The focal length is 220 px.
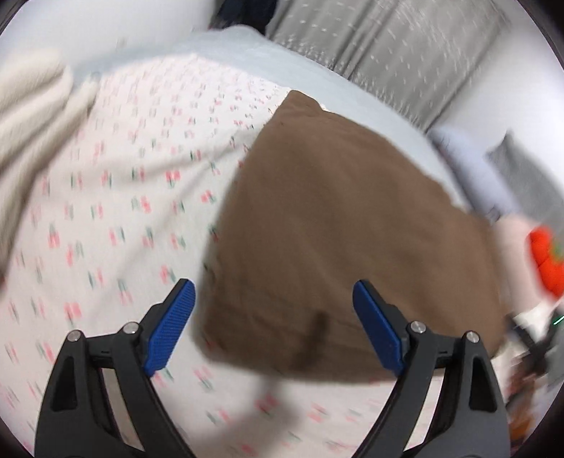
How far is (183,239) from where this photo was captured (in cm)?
16.1

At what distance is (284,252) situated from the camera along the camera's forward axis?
0.15 m

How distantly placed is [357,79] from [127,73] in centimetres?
219.3

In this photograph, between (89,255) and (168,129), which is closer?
(89,255)

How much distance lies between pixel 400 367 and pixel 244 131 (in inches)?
11.50

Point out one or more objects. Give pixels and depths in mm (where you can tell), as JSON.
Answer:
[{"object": "brown garment", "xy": [340, 234]}, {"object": "cream blanket", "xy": [30, 115]}, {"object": "white cherry-print sheet", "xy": [113, 198], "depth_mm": 148}]

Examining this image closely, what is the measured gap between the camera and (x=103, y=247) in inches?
4.94

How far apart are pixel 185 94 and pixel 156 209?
22.7 cm

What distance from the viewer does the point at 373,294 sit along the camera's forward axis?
94 millimetres

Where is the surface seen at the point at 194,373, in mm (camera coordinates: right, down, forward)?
(-56, 95, 112)

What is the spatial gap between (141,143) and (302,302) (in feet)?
0.72

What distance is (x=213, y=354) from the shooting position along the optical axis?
4.92 inches

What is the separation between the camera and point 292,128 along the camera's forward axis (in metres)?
0.23

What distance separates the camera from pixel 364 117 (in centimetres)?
63.3

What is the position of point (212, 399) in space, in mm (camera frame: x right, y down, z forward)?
(-44, 112, 107)

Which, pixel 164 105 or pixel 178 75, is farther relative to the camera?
pixel 178 75

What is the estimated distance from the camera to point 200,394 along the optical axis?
10.6 cm

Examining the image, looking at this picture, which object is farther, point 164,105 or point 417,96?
point 417,96
